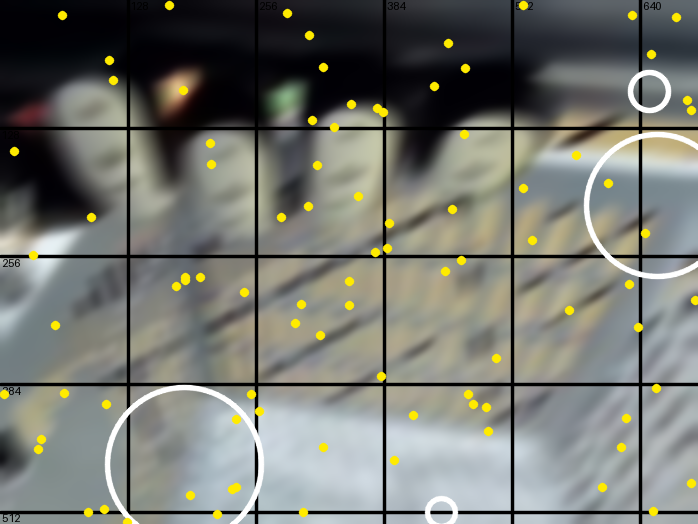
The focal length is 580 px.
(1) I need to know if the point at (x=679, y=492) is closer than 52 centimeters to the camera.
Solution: Yes.
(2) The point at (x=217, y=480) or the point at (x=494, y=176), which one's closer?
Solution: The point at (x=494, y=176).
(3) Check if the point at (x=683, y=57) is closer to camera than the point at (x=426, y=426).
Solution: Yes.
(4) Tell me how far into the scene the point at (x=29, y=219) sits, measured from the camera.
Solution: Approximately 8.6 centimeters.
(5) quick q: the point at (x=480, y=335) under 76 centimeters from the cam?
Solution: Yes.
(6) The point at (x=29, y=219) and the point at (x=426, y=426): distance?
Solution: Approximately 32.4 centimeters.
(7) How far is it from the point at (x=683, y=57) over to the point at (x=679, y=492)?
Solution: Approximately 23.3 centimeters.
